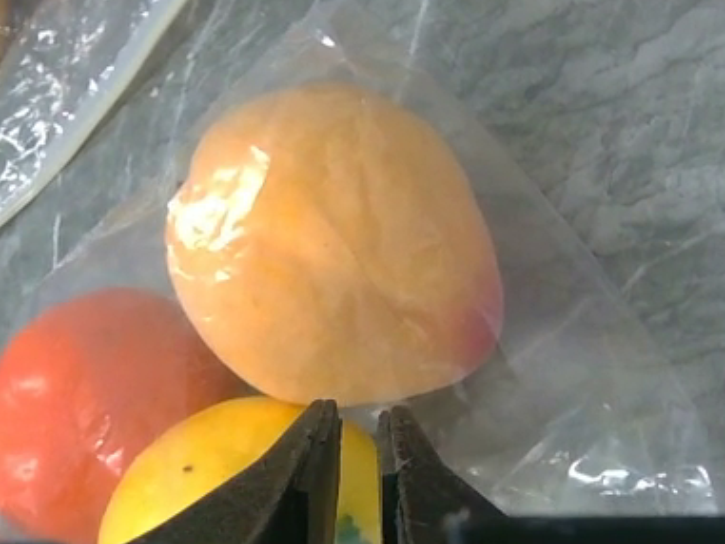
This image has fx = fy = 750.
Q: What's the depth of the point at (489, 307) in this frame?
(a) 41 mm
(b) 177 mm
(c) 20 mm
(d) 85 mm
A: (b) 177 mm
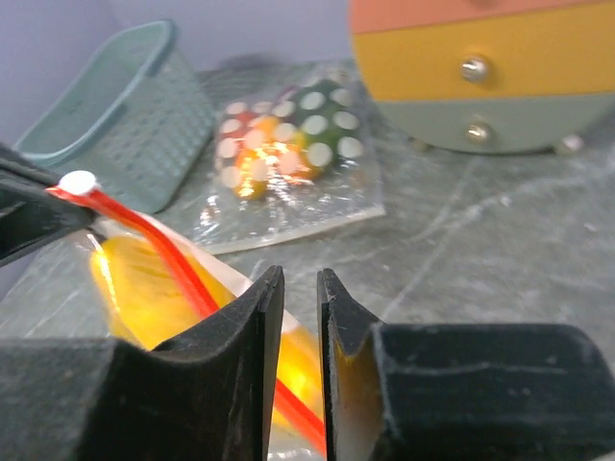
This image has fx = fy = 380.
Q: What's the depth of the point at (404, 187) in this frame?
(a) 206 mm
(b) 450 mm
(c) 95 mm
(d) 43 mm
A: (b) 450 mm
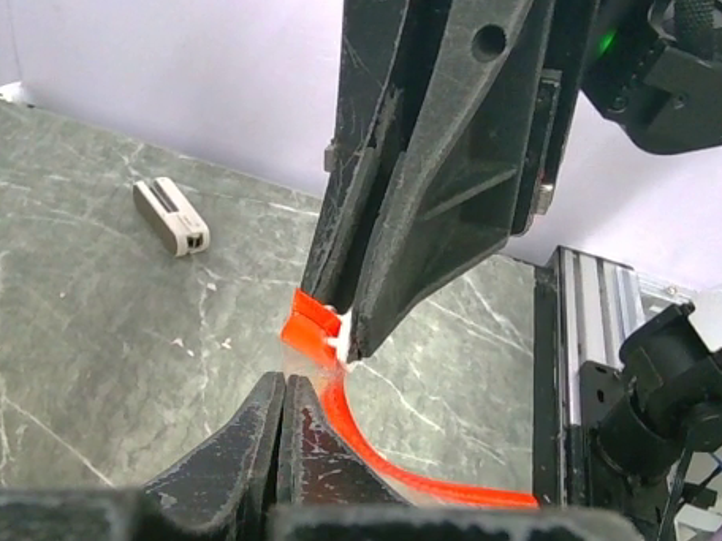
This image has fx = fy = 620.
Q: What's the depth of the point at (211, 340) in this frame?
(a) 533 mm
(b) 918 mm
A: (a) 533 mm
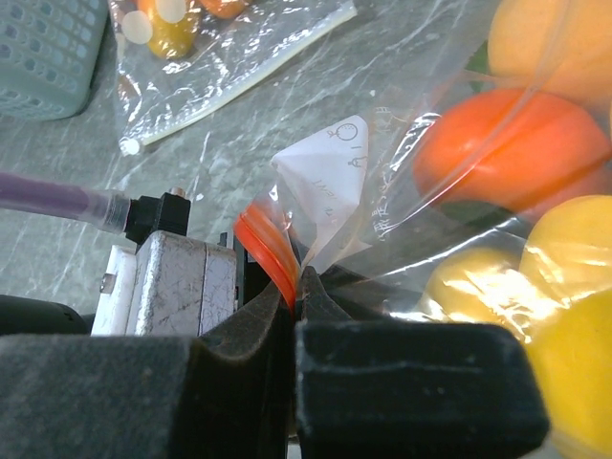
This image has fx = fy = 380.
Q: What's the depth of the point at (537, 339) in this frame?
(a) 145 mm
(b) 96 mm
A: (a) 145 mm
